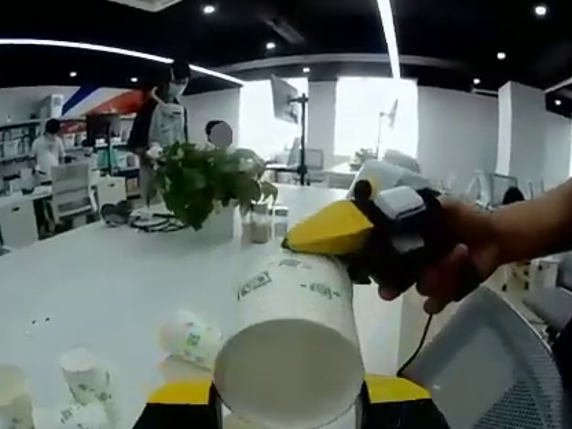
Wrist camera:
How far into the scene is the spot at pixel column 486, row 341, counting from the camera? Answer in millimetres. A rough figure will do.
245mm

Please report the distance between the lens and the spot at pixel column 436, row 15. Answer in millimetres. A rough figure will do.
2863mm

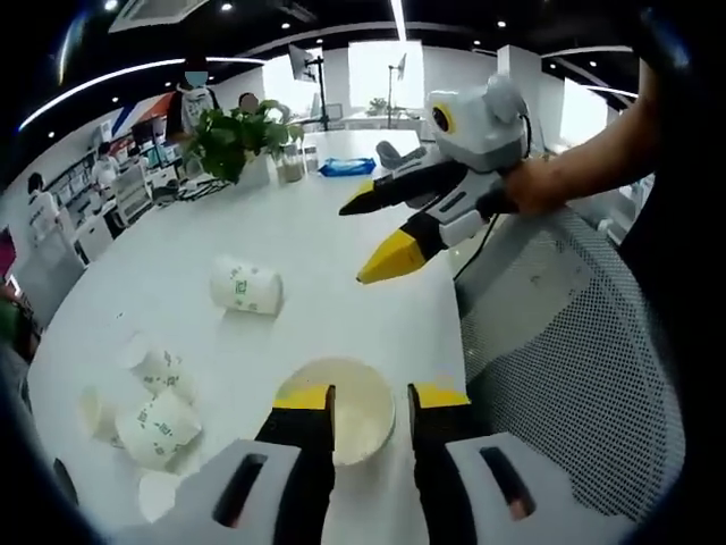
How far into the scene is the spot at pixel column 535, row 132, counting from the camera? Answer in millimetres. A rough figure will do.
2015mm

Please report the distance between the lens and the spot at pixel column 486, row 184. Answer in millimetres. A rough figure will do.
154mm

